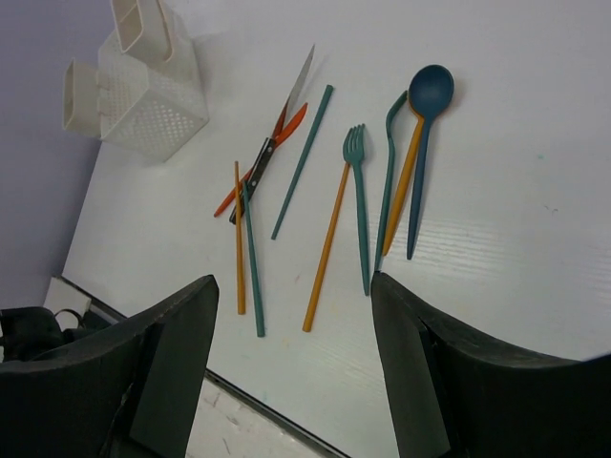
Q: what sideways move puts the gripper in line with the teal stick at (329,88) (centimetres)?
A: right 3.2
Q: The teal handle at (361,212) closer than 14 cm to the fingertips? (yes/no)
A: No
Q: I want to know the distance between the gripper fingertips and the teal spoon at (402,100). (Unit: centimetres)
A: 27.6
Q: How much more forward travel do the fingers need to be level with the teal stick at (329,88) (centimetres)?
A: 31.5
